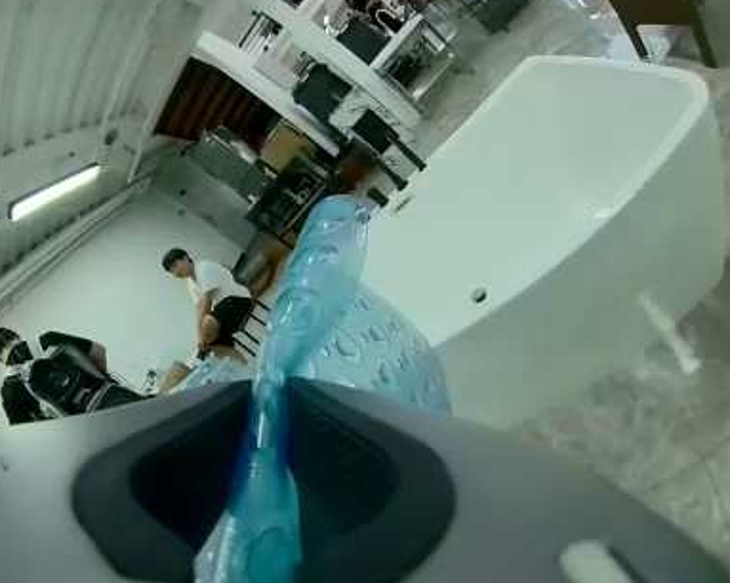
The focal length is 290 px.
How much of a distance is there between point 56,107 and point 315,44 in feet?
8.455

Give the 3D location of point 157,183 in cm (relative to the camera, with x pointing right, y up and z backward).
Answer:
(-351.0, 180.7, -381.9)

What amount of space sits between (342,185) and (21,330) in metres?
3.965

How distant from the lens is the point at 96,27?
3.064 ft

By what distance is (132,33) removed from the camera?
132.5 cm

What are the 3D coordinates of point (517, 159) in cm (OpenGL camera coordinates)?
(46.6, 36.0, -79.3)

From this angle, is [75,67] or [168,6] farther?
[168,6]

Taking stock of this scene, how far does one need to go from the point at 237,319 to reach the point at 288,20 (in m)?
2.989

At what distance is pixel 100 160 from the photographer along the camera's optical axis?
203.4cm

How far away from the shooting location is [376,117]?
2462 millimetres

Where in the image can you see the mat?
(262, 507)

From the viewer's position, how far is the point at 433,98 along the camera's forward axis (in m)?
2.800

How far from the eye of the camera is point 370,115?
2.442m

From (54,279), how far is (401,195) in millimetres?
3744

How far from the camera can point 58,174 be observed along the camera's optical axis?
5.356 ft

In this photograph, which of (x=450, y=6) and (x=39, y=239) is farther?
(x=450, y=6)

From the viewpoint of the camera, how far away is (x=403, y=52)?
2.368 metres

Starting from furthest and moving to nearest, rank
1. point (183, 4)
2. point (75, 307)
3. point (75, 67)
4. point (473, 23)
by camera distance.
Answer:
1. point (473, 23)
2. point (75, 307)
3. point (183, 4)
4. point (75, 67)
